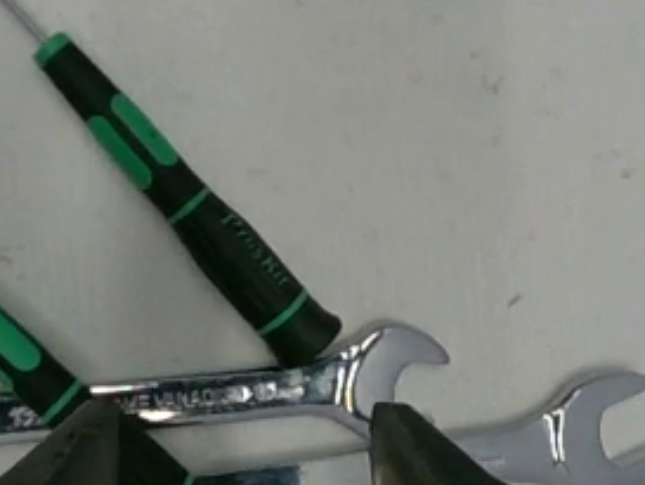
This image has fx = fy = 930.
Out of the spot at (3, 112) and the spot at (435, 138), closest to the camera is the spot at (3, 112).
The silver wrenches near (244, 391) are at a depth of 24 centimeters.
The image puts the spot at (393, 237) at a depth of 25 centimeters.
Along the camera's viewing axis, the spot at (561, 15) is 26 centimeters out.
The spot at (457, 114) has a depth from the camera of 25 centimeters.
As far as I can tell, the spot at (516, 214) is 26 centimeters from the camera.
